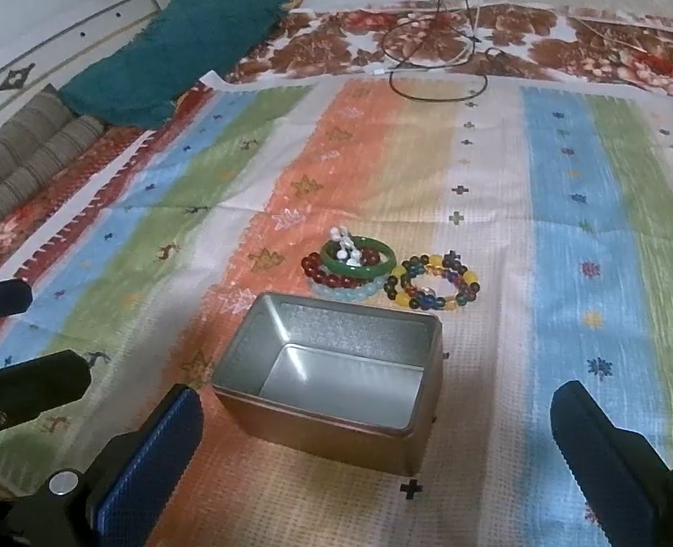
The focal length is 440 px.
Question: Give me the depth of the spot at pixel x=363, y=78.
A) 9 inches
B) 17 inches
C) 31 inches
Answer: C

Question: Which has the larger distance to the camera, the spot at pixel x=199, y=265 or the spot at pixel x=399, y=117?
A) the spot at pixel x=399, y=117
B) the spot at pixel x=199, y=265
Answer: A

Question: How far away does the spot at pixel x=640, y=26 sit from the point where this was shot?
A) 29 inches
B) 14 inches
C) 124 inches
D) 60 inches
Answer: A

Question: What distance separates the spot at pixel x=442, y=525 from the camera?
A) 10 inches
B) 5 inches
Answer: A

Question: Using depth, how far is the spot at pixel x=640, y=26 from the spot at pixel x=341, y=474?
A) 43 inches
B) 62 inches
Answer: A

Question: Give the 3D distance separating the spot at pixel x=199, y=265 and the spot at pixel x=399, y=117.
A) 7 inches
B) 15 inches
Answer: B

Question: depth from camera for the spot at pixel x=310, y=50
A) 77 inches
B) 163 inches
C) 36 inches
D) 17 inches
Answer: C

